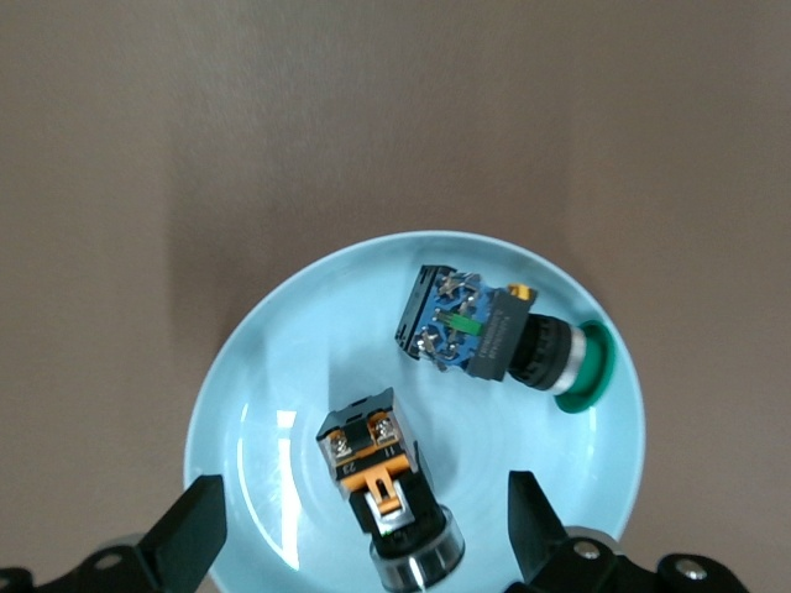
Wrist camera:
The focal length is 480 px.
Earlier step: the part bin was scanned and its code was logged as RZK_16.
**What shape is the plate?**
The plate is round.

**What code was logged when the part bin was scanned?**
The logged code was RZK_16.

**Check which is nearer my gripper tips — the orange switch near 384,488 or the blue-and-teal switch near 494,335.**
The orange switch — that one's closer.

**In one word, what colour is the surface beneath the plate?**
Brown

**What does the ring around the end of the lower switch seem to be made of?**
It seems to be made of shiny metal.

